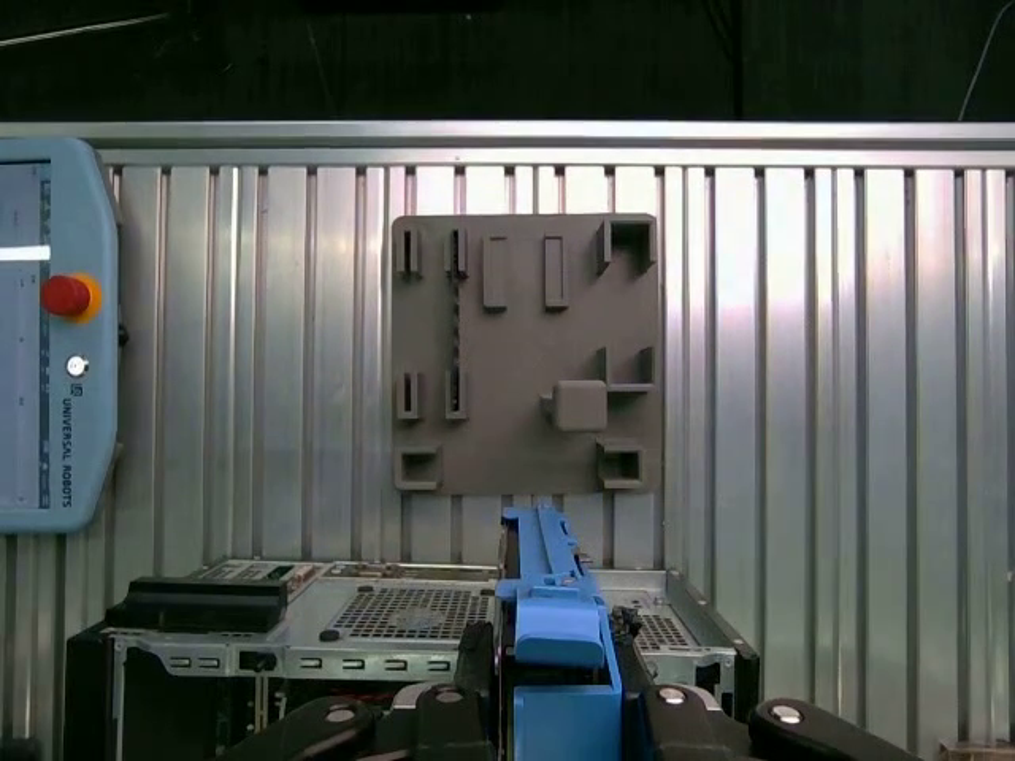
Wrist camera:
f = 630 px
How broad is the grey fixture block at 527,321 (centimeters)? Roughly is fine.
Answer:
20
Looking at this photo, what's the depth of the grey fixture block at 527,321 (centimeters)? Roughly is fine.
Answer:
48
